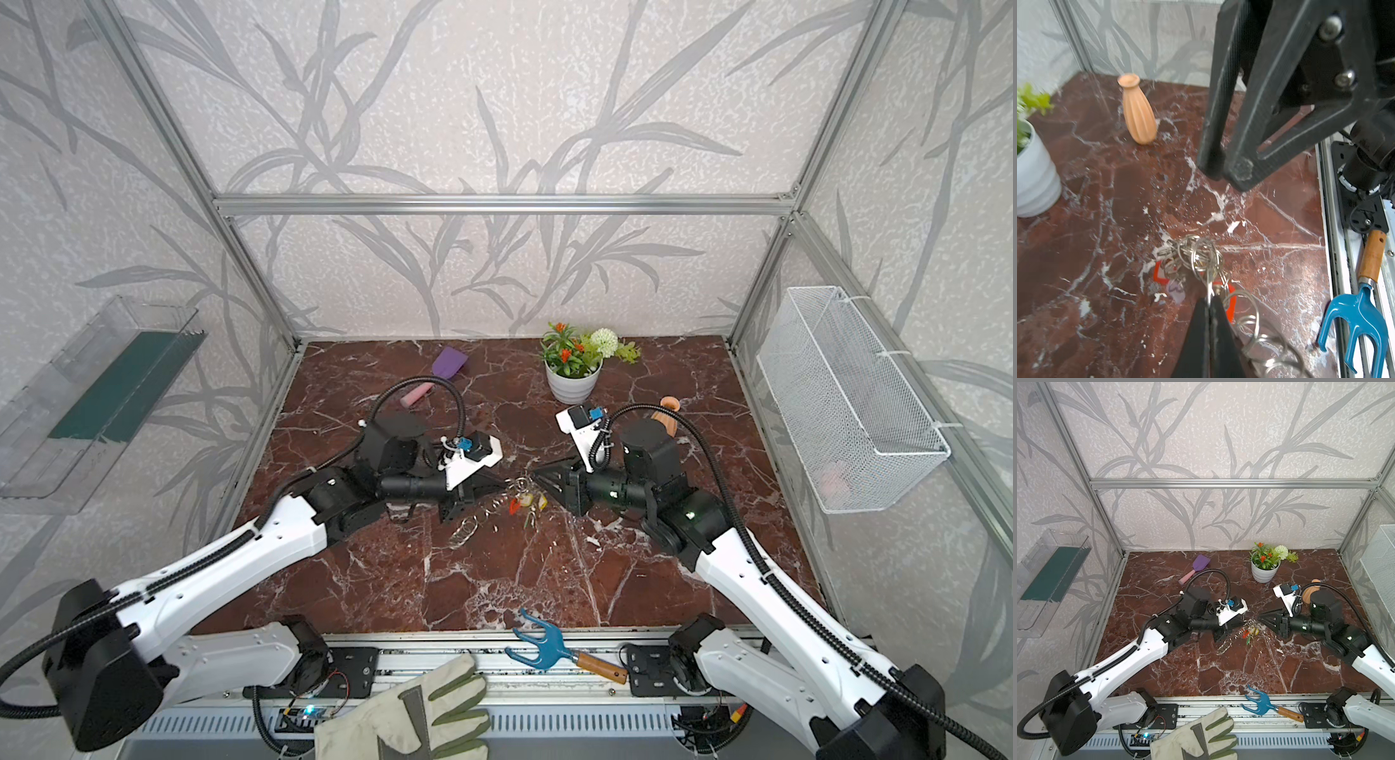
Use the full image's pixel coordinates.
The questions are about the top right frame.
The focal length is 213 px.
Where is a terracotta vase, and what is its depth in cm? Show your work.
Location: (1137, 110)
Edges: (1123, 113), (1150, 104)
Apparent size = sqrt((1150 - 1123)**2 + (113 - 104)**2) = 28 px
Physical size ~ 5.5 cm
Depth = focal length * physical size / apparent size = 213 * 5.5 / 28 = 41.8 cm
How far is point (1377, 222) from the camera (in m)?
0.354
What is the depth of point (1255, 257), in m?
0.333
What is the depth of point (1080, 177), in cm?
42.7
